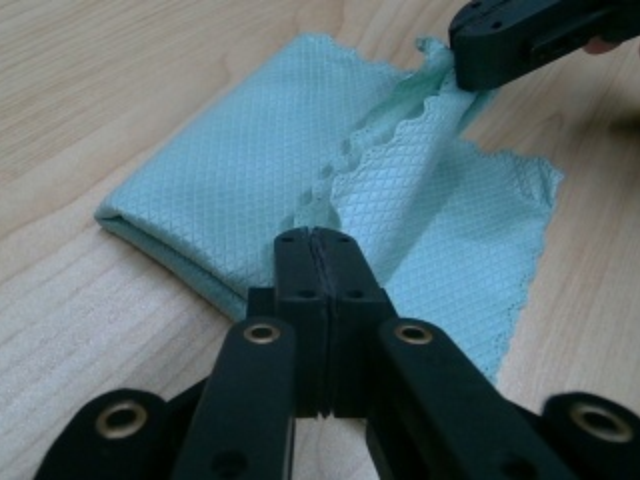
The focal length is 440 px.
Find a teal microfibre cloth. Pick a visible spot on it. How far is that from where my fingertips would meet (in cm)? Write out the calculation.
Where the fingertips would meet: at (305, 269), depth ~ 11.4 cm
Teal microfibre cloth: at (329, 147), depth ~ 14.9 cm
Forward = object depth - fingertip depth = 14.9 - 11.4 = 3.5 cm
Right of the fingertips ~ 1.1 cm
Down from the fingertips ~ -4.0 cm
Distance = sqrt(forward**2 + right**2 + down**2) = sqrt(3.5**2 + 1.1**2 + (-4.0)**2) = 5.4 cm
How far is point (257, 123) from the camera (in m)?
0.162
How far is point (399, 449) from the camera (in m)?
0.065
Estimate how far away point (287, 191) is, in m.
0.131
